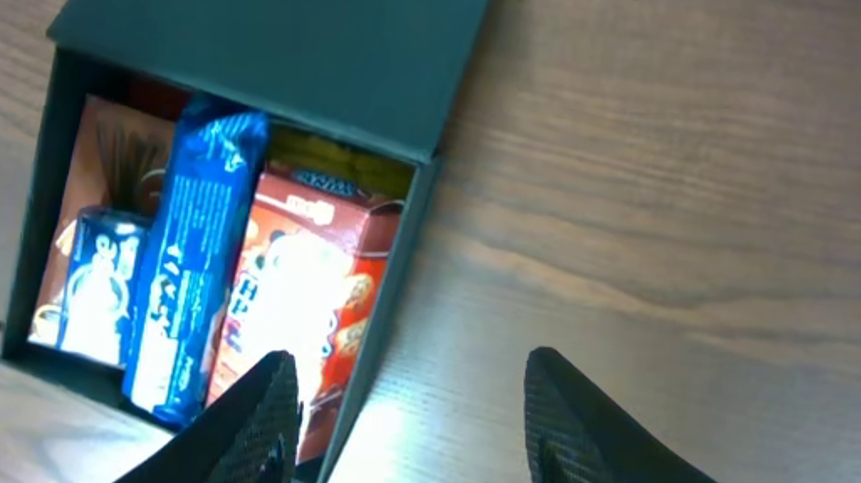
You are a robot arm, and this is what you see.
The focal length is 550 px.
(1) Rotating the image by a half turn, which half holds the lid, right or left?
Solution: right
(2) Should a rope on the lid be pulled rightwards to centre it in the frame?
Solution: yes
